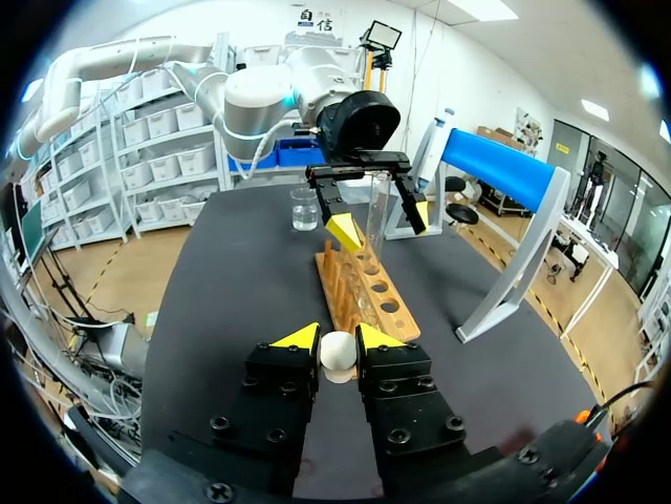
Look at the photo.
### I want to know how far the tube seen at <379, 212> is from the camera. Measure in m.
0.225

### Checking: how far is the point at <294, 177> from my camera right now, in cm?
212.4

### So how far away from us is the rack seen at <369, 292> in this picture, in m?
0.248

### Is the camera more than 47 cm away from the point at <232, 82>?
no

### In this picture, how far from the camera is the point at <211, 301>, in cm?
31.3

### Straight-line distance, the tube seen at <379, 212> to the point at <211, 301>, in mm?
296

